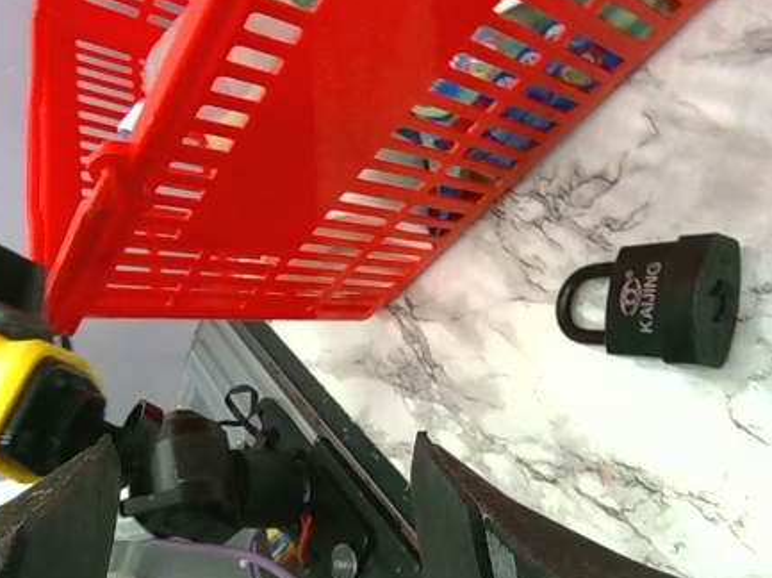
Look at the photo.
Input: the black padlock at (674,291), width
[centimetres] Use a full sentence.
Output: The span of the black padlock at (674,291) from edge to edge is 5.1 centimetres.
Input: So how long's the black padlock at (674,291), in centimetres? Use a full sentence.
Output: The real-world length of the black padlock at (674,291) comes to approximately 8.5 centimetres.
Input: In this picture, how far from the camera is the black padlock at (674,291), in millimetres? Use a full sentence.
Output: Seen from the camera, the black padlock at (674,291) lies at a depth of 298 millimetres.
